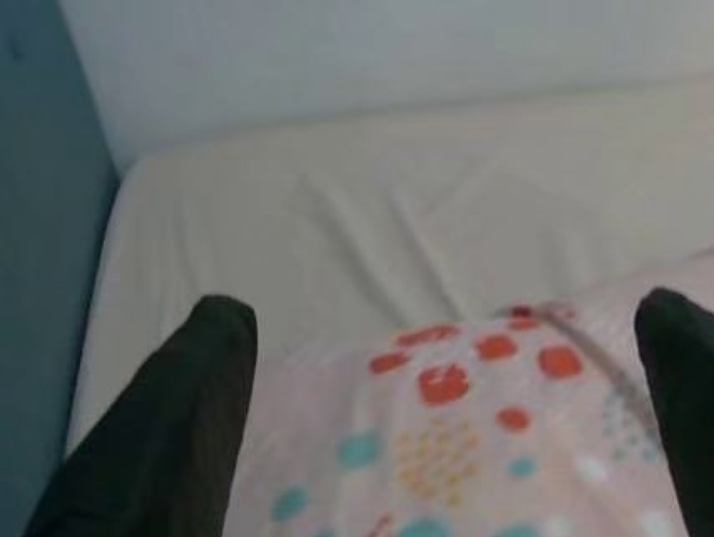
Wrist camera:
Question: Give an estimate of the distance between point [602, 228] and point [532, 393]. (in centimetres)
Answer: 42.7 centimetres.

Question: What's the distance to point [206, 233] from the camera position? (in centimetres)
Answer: 86.8 centimetres.

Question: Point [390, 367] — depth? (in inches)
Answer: 18.1 inches.

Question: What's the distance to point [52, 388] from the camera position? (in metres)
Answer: 0.663 metres.

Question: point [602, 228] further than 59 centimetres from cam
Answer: Yes.

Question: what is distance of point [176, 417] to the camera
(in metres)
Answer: 0.076 metres.

